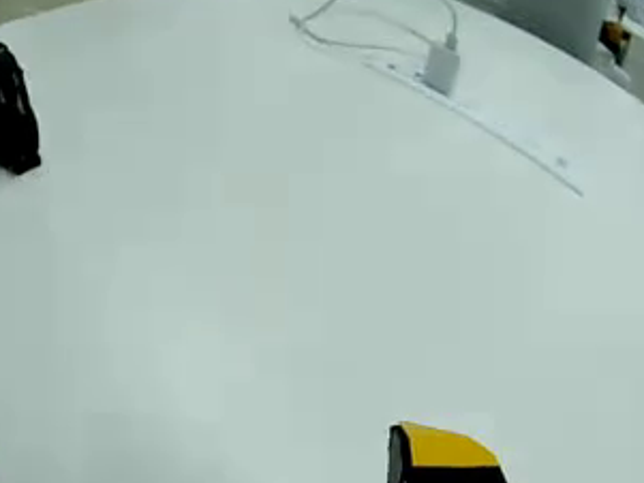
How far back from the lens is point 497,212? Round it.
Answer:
34 cm.
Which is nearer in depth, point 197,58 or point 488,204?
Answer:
Point 488,204.
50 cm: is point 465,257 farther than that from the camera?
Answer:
No.
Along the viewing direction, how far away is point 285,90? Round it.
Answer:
40 cm.
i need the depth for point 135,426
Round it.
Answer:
18 cm.
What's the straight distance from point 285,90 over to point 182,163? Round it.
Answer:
14 cm.
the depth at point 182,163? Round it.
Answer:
31 cm.
